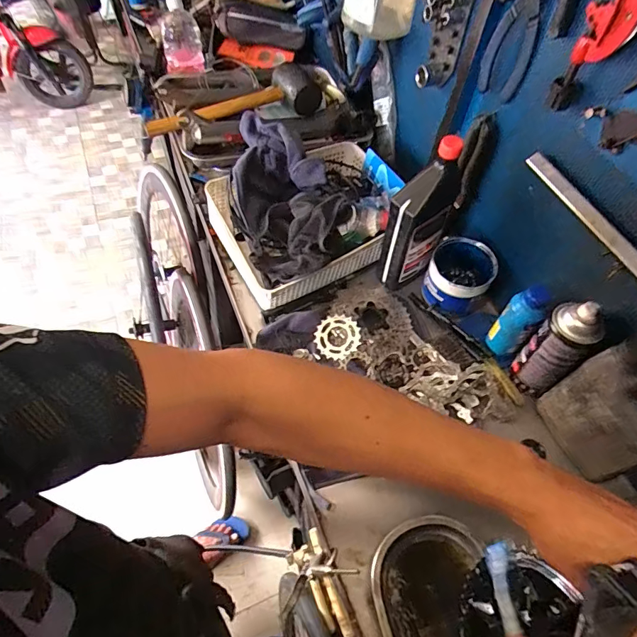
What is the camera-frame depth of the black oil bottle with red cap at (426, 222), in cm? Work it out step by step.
Opposite edges: (449, 134), (391, 290)
Actual size across the view ≈ 25.8 cm
Apparent size = √((449 − 391)² + (290 − 134)²) = 166 px
Focal length ≈ 430 px
Depth = focal length × actual size / apparent size = 430 × 25.8 / 166 = 66.8 cm
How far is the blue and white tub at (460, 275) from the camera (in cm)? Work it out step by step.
Opposite edges: (472, 238), (444, 312)
Actual size across the view ≈ 13.3 cm
Apparent size = √((472 − 444)² + (312 − 238)²) = 79 px
Depth = focal length × actual size / apparent size = 430 × 13.3 / 79 = 72.4 cm
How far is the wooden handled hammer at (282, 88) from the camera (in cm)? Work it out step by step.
Opposite edges: (143, 123), (322, 98)
Actual size across the view ≈ 34.5 cm
Apparent size = √((322 − 143)² + (123 − 98)²) = 181 px
Depth = focal length × actual size / apparent size = 430 × 34.5 / 181 = 82.0 cm
